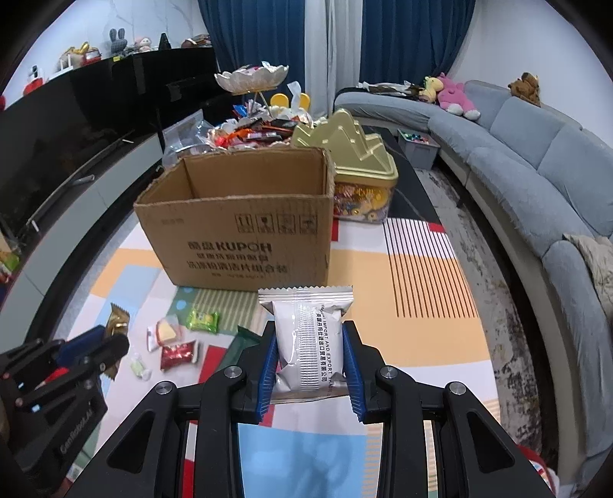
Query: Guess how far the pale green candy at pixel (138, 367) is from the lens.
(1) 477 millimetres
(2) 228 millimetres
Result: (2) 228 millimetres
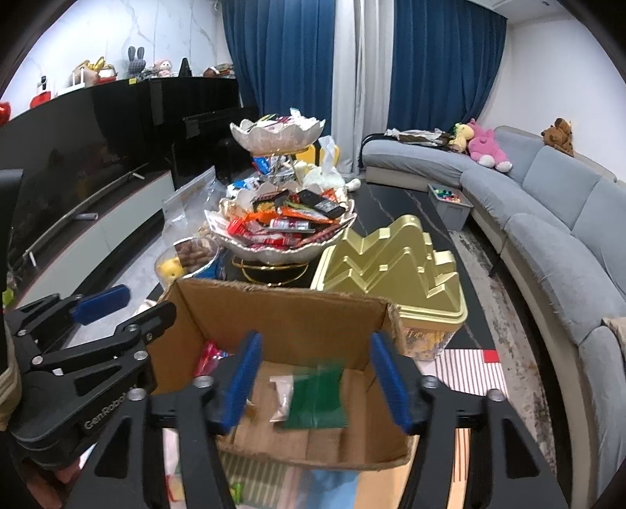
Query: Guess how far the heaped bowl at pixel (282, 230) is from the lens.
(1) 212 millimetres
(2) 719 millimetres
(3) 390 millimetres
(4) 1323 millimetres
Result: (3) 390 millimetres
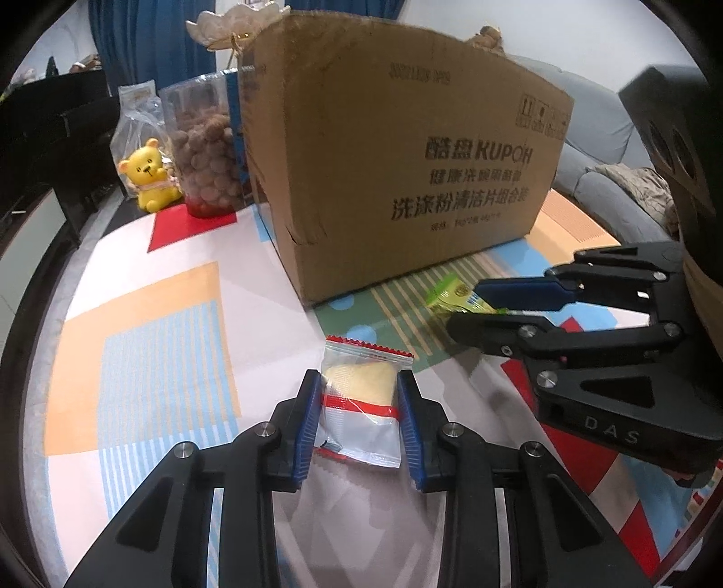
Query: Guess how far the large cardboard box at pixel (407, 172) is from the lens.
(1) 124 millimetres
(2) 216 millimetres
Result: (1) 124 millimetres
